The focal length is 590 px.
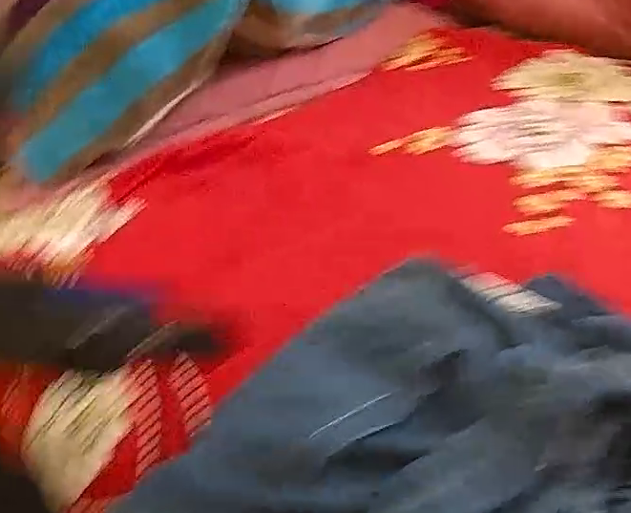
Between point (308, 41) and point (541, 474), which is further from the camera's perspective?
point (308, 41)

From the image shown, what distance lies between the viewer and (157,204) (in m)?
0.543

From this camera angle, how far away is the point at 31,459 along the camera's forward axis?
30.6 centimetres

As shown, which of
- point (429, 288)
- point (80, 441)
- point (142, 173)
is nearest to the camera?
point (429, 288)

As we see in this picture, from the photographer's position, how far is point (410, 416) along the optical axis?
20.5 cm

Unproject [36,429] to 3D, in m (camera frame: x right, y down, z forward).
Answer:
(-0.173, 0.095, 0.319)

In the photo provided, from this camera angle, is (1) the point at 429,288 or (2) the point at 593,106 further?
(2) the point at 593,106

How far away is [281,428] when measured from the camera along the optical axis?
0.214m

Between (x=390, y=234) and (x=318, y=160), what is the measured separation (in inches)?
6.49

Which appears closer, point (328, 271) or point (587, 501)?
point (587, 501)

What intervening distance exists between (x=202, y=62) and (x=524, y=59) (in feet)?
1.247

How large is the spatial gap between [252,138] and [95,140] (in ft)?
0.660

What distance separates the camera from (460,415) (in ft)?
0.635

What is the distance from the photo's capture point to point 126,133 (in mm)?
669

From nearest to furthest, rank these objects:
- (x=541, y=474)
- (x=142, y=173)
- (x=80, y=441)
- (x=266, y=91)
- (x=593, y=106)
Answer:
(x=541, y=474) → (x=80, y=441) → (x=593, y=106) → (x=142, y=173) → (x=266, y=91)

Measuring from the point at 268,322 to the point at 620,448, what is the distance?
8.41 inches

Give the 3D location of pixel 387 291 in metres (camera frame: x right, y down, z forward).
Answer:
(0.033, 0.016, 0.269)

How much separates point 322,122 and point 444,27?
1.168 feet

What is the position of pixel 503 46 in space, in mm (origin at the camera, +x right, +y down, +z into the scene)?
(233, -287, 713)

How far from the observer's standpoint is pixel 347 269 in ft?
1.206

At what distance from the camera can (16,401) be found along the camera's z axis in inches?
13.65

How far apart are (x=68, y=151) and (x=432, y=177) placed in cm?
44.5

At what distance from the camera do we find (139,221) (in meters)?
0.516
